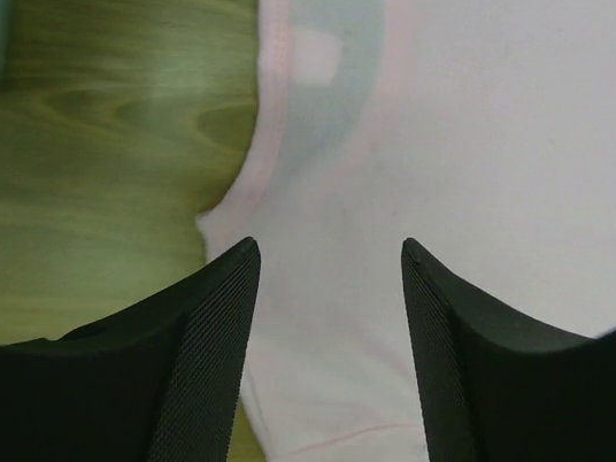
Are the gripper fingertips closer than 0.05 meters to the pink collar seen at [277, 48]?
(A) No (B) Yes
(A)

